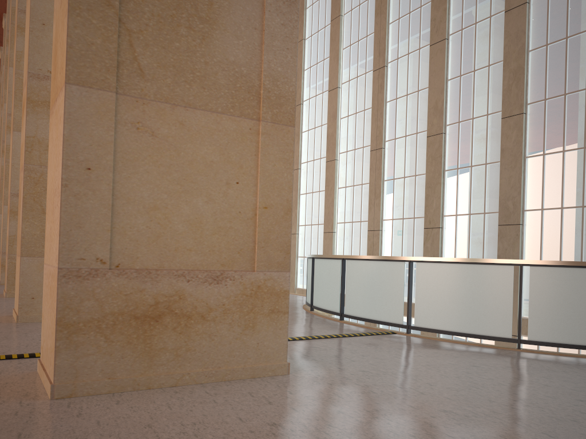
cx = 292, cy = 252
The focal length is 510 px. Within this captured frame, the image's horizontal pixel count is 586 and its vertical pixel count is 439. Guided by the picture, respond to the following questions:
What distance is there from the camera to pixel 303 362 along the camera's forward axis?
8.06 m

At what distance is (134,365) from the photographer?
6076mm

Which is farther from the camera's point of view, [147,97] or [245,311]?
[245,311]

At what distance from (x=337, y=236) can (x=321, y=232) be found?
141 cm

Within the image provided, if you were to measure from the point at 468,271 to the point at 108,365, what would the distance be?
24.5 feet

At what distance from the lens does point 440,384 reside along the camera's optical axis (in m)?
6.90

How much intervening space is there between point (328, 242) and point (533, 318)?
15247 millimetres

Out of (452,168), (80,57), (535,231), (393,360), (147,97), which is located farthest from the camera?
(452,168)

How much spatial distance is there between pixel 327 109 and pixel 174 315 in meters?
20.9

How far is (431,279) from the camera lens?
11087mm

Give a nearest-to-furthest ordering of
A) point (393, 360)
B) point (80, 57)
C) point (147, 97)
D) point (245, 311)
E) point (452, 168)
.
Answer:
point (80, 57), point (147, 97), point (245, 311), point (393, 360), point (452, 168)

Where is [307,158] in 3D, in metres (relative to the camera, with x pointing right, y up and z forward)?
(0.77, 5.00, 26.71)

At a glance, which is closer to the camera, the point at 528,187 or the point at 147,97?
the point at 147,97

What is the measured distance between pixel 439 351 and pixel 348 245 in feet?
46.8

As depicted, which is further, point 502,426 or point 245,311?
point 245,311

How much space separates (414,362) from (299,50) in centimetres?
2324

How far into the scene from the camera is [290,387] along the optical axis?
6.45 m

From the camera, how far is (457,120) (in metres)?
18.3

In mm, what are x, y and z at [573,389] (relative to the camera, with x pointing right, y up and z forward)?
(3803, -1857, 6862)

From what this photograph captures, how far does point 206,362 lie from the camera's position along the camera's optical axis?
6557 millimetres

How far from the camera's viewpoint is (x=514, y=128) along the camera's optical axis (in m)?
16.2

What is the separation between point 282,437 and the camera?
4659 millimetres

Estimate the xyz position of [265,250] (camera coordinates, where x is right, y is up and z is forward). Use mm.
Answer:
(-375, 36, 6994)
